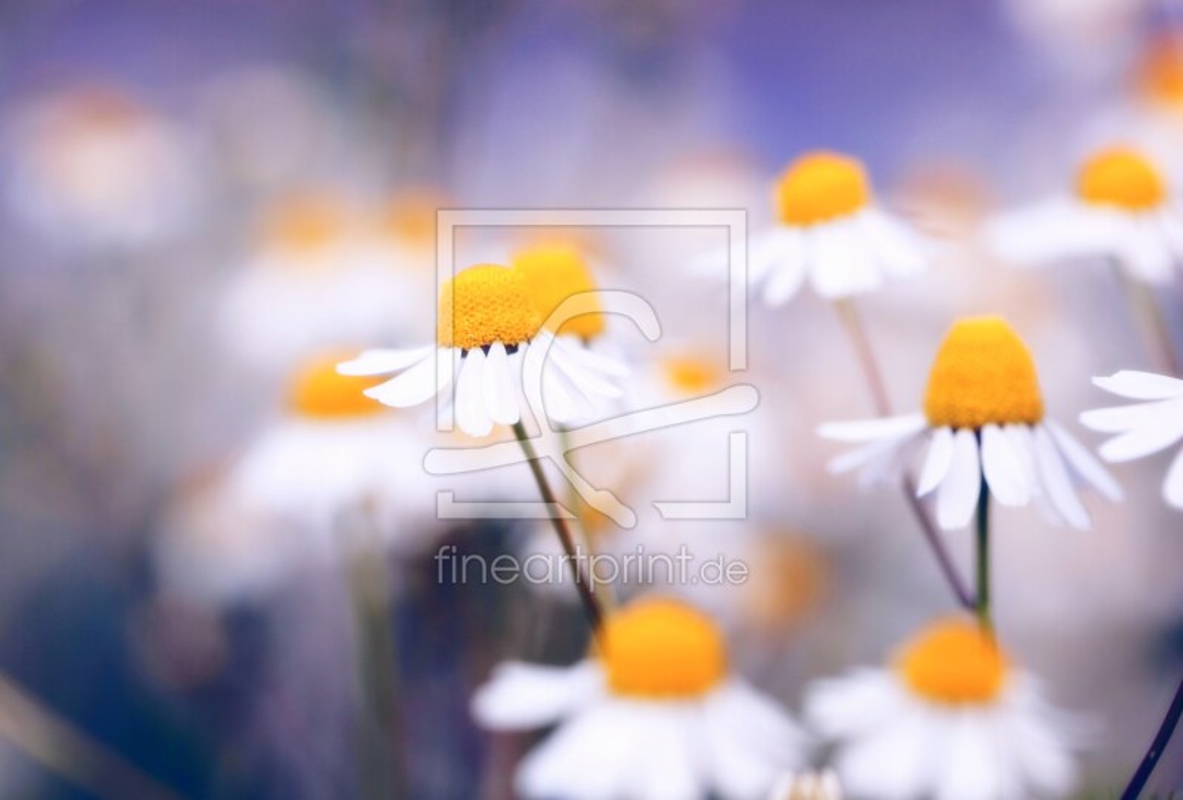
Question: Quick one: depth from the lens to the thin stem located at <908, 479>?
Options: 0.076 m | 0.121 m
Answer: 0.121 m

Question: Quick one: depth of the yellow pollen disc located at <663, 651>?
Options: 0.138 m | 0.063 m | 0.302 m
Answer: 0.138 m

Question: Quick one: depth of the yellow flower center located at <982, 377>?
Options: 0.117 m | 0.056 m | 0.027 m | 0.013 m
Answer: 0.117 m

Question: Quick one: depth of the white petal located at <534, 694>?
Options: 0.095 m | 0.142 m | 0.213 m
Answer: 0.142 m

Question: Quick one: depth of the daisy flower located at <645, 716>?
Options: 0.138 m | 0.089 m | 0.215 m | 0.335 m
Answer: 0.138 m

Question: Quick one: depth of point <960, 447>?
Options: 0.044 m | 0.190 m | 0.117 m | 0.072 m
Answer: 0.117 m

